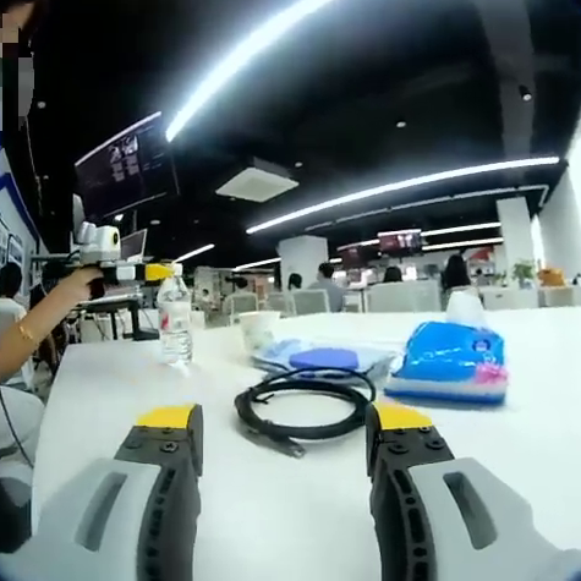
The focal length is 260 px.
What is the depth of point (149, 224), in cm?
516.0
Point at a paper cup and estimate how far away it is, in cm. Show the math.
Pixel: (257, 324)
Edge pixels: (259, 311), (264, 345)
Span in the image = √((264 − 259)² + (345 − 311)²) = 34 px
Physical span ≈ 5.9 cm
Depth = focal length × physical span / span in the image = 260 × 5.9 / 34 = 45.1 cm
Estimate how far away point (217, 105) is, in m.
2.326
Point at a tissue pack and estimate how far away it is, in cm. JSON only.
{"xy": [453, 361], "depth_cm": 20.0}
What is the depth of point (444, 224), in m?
4.703
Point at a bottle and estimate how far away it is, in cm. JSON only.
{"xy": [173, 294], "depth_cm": 41.1}
